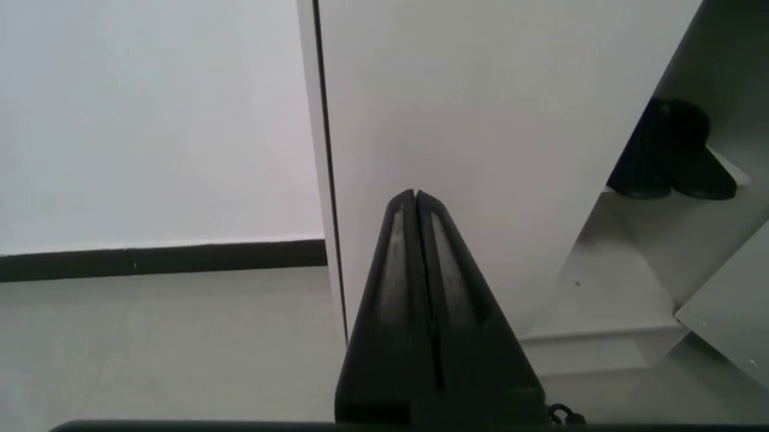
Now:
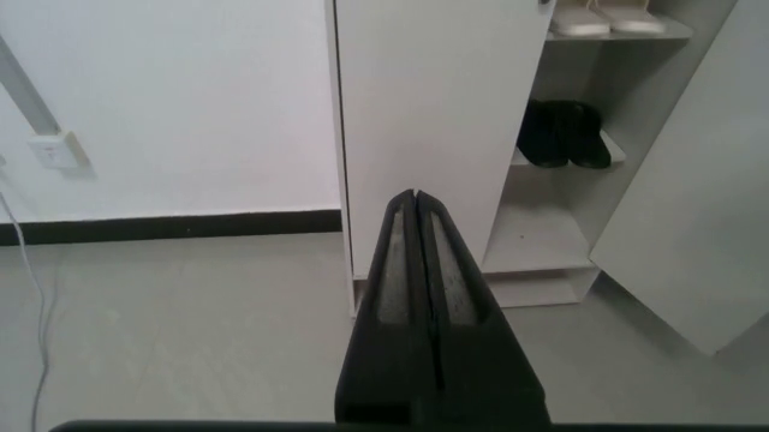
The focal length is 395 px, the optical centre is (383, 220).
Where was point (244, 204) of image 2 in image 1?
[204, 234]
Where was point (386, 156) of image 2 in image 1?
[394, 190]
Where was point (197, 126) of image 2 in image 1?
[129, 132]
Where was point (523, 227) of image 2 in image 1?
[578, 271]
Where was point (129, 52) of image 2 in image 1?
out of view
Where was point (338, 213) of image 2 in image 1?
[322, 242]
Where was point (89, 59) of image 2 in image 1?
out of view
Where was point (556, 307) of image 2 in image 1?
[620, 377]
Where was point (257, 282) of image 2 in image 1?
[220, 338]
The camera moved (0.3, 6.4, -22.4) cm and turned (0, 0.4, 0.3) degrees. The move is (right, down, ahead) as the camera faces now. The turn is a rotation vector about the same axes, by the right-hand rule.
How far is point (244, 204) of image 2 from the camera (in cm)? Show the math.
Match in image 1: (204, 234)
Lens distortion: small
Without the rotation = (204, 234) rotated by (0, -0.4, -0.3) degrees = (201, 235)
Parallax in x = 201 - 244 = -43 px
Pixels from centre = 201 - 383 = -182 px
Depth = (focal length * move right - pixels from centre * move ahead) / parallax = (395 * 0.3 - (-182) * (-22.4)) / (-43) = (118.5 - 4076.8) / (-43) = -3958.3 / (-43) = 92.1 cm
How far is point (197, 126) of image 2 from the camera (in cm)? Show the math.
Match in image 1: (129, 132)
Lens distortion: small
Without the rotation = (129, 132) rotated by (0, -0.4, -0.3) degrees = (125, 133)
Parallax in x = 125 - 197 = -72 px
Pixels from centre = 125 - 383 = -258 px
Depth = (focal length * move right - pixels from centre * move ahead) / parallax = (395 * 0.3 - (-258) * (-22.4)) / (-72) = (118.5 - 5779.2) / (-72) = -5660.7 / (-72) = 78.6 cm
